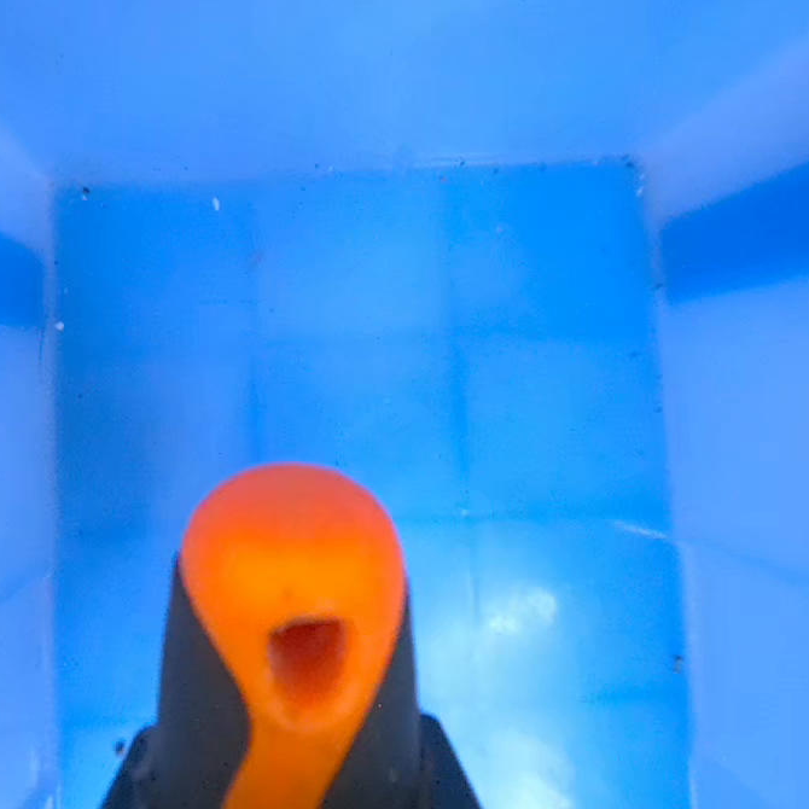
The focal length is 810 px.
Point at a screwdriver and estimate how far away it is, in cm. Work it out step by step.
Position in the image: (292, 677)
Endpoints: (153, 762), (418, 762)
Apparent size = 418 - 153 = 265 px
True size ≈ 2.3 cm
Distance from the camera = focal length * true size / apparent size = 810 * 2.3 / 265 = 7.0 cm
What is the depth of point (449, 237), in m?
0.17
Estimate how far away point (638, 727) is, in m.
0.16
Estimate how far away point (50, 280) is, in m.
0.17
